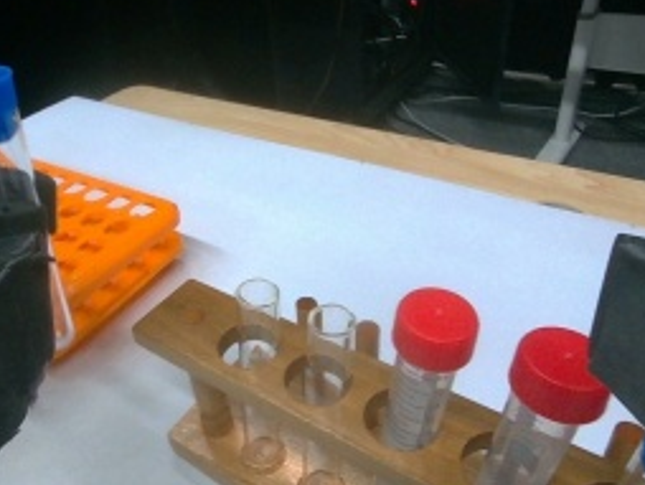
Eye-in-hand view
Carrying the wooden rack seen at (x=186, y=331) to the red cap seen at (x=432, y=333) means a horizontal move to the right in the frame.
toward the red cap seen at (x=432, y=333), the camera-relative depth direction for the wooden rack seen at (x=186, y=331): closer
